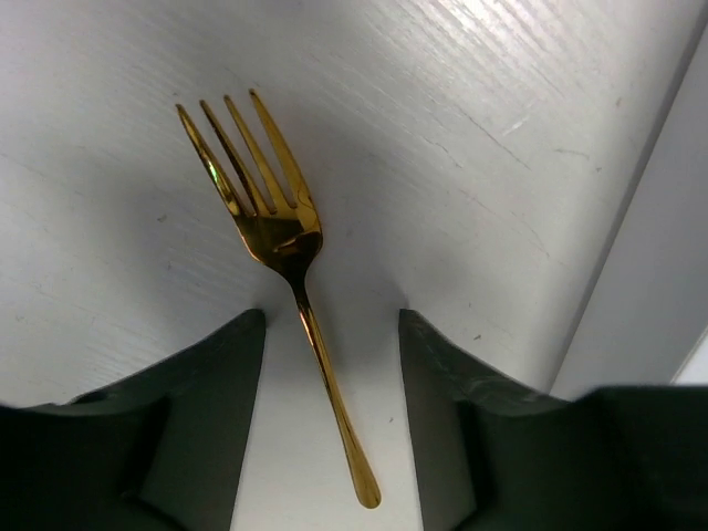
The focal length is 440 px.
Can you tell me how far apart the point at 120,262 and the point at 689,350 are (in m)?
0.163

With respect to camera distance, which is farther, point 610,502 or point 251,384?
point 251,384

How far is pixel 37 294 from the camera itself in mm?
142

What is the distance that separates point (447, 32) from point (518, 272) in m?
0.080

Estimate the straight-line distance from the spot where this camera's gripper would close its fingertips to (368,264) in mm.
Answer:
24

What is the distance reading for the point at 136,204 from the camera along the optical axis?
12.5cm

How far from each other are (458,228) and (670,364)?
6.9 centimetres

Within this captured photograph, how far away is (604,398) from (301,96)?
100mm

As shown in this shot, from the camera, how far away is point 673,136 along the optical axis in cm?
11.2

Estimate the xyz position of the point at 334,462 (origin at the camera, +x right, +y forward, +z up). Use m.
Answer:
(-0.005, 0.206, -0.092)

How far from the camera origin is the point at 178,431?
73 mm

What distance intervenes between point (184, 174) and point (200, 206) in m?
0.010

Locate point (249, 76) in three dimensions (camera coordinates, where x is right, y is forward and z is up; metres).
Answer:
(-0.024, 0.108, 0.048)

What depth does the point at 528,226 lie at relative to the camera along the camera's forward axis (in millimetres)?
137

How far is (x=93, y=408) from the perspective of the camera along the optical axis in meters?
0.062

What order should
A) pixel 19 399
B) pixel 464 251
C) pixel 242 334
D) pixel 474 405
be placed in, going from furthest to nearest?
pixel 19 399 → pixel 464 251 → pixel 242 334 → pixel 474 405

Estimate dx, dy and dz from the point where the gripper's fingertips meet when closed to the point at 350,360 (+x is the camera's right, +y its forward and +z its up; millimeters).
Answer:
(7, 18, -18)

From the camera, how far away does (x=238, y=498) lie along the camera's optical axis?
0.221 meters

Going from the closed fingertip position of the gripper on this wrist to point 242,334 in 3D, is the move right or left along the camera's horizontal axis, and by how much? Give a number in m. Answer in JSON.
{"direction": "left", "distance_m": 0.022}

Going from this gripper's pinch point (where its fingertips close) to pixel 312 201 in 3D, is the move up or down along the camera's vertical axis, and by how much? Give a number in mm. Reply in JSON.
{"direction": "up", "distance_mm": 37}

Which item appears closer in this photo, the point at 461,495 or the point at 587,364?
the point at 461,495

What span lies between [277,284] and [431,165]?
6.2 centimetres

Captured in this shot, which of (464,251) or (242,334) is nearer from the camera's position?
(242,334)

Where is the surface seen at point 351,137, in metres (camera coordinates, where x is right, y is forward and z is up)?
(0.001, 0.118, 0.036)

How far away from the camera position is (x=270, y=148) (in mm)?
117

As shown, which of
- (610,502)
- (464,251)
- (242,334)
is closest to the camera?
(610,502)

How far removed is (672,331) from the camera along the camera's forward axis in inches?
4.59
